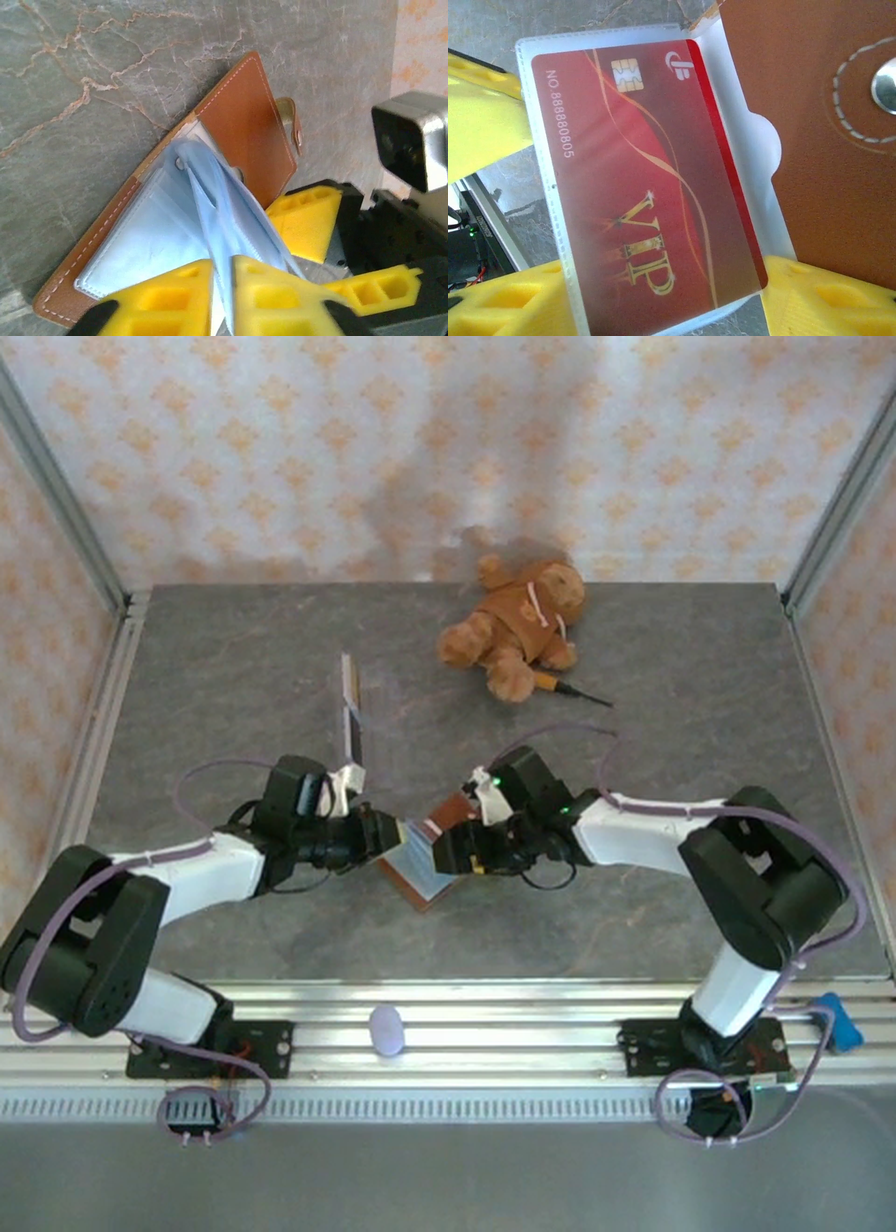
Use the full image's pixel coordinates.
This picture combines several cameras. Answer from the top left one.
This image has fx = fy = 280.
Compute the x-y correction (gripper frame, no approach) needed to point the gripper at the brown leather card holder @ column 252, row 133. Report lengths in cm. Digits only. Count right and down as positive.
(+1.7, -1.6)
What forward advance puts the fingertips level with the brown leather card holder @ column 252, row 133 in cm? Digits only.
9.7
